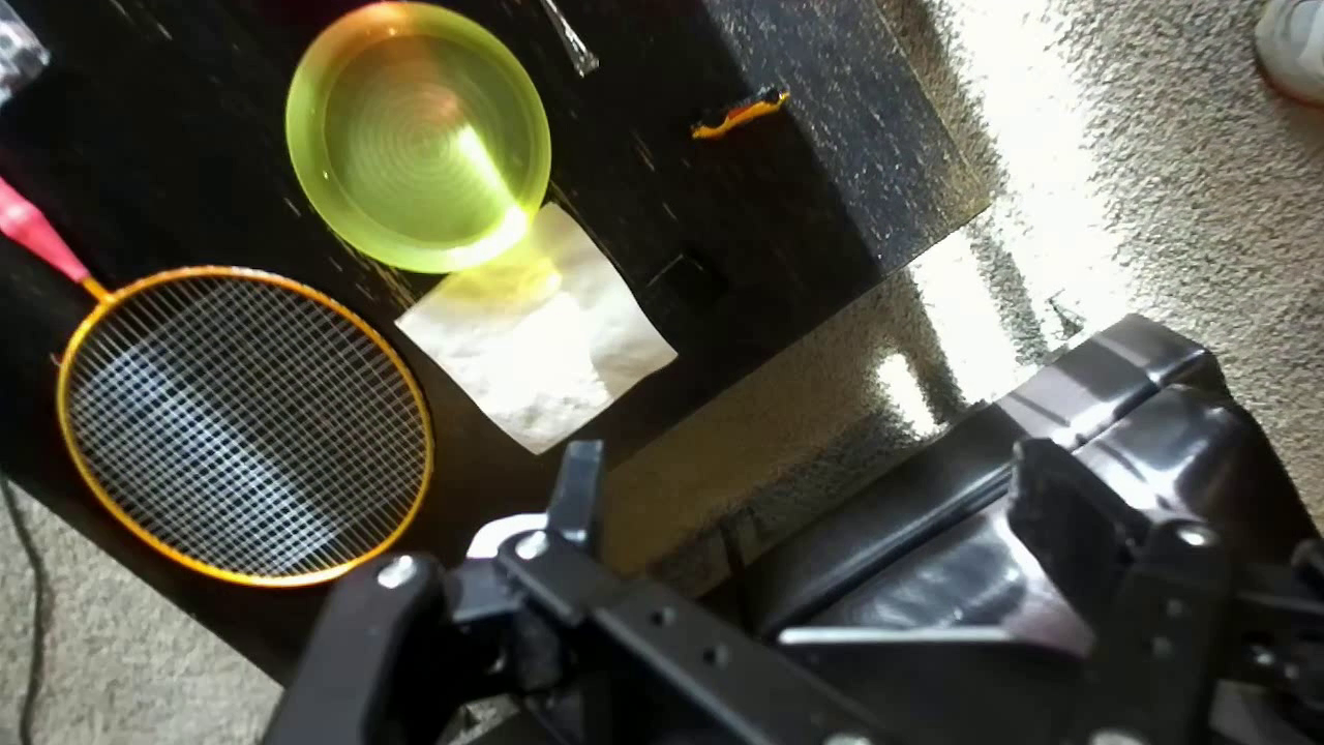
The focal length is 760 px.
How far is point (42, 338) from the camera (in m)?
0.617
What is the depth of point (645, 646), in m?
0.086
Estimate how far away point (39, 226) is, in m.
0.577
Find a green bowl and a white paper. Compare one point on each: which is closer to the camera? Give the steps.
Green bowl: at (418, 135), depth ≈ 55.6 cm
White paper: at (539, 352), depth ≈ 62.7 cm
Compare the depths: 55.6 < 62.7
Answer: green bowl
